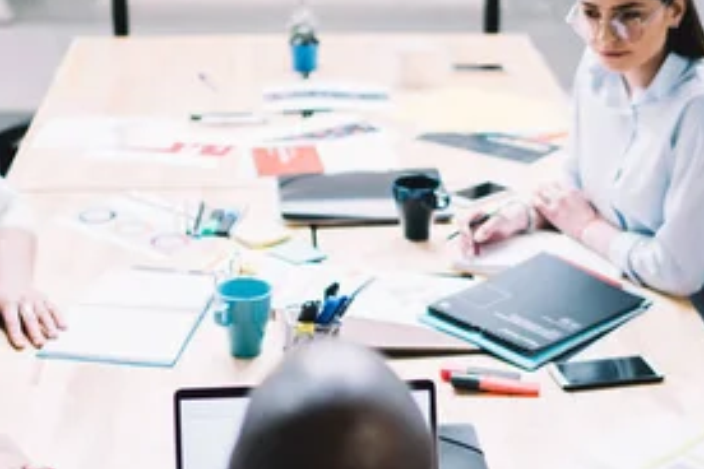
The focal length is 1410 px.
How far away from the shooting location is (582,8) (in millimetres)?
2467

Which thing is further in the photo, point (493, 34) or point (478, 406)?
point (493, 34)

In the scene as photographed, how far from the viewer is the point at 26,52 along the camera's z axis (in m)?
4.61

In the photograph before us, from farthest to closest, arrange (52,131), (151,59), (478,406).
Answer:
(151,59) > (52,131) > (478,406)

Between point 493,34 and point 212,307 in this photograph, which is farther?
point 493,34

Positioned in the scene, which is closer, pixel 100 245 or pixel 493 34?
pixel 100 245

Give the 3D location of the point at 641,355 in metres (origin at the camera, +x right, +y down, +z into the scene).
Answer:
(0.41, 0.17, 1.99)

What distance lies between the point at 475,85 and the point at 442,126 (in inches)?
14.2

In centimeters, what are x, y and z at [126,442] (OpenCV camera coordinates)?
(-28, 26, 175)

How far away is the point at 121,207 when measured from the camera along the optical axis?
2.60 metres

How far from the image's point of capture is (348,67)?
142 inches

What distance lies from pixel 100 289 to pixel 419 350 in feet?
1.78

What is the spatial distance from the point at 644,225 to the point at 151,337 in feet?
3.04

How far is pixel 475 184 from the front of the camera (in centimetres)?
270

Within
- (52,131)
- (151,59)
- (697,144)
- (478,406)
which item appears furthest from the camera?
(151,59)

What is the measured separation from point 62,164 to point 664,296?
127cm

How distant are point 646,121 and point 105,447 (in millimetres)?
1205

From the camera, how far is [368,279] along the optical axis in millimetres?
2239

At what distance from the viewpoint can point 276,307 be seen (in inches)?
84.1

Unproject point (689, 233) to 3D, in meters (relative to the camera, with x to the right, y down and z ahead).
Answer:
(0.55, 0.00, 2.26)

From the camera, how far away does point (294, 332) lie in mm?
1971

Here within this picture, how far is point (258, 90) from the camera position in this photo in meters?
3.41

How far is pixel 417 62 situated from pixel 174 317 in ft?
4.85
